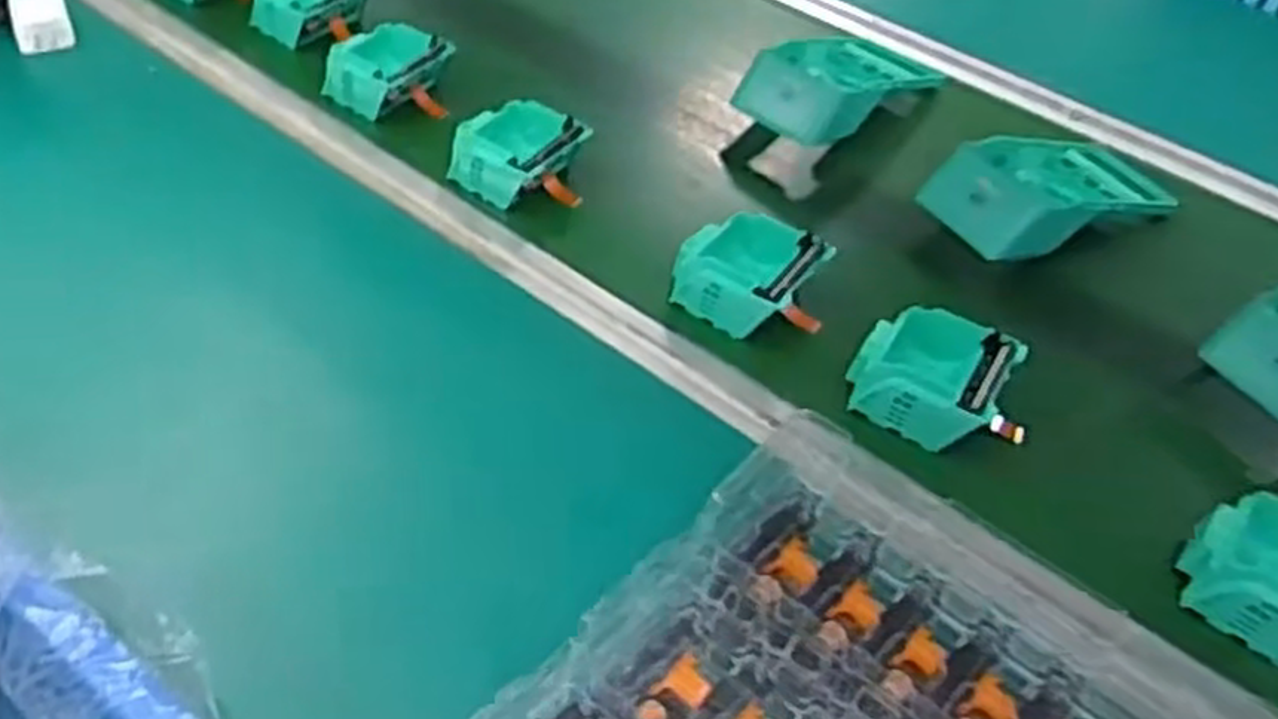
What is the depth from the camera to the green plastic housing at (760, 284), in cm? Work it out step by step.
Edge pixels: (676, 256), (832, 255)
True span parallel to the image plane ≈ 9.8 cm
Span in the image = √((832 - 676)² + (256 - 255)²) = 156 px
Focal length ≈ 1120 px
Depth = focal length · true span / span in the image = 1120 · 9.8 / 156 = 70.4 cm
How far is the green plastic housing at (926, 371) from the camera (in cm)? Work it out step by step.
Edge pixels: (851, 361), (1008, 420)
True span parallel to the image plane ≈ 9.7 cm
Span in the image = √((1008 - 851)² + (420 - 361)²) = 168 px
Depth = focal length · true span / span in the image = 1120 · 9.7 / 168 = 64.7 cm
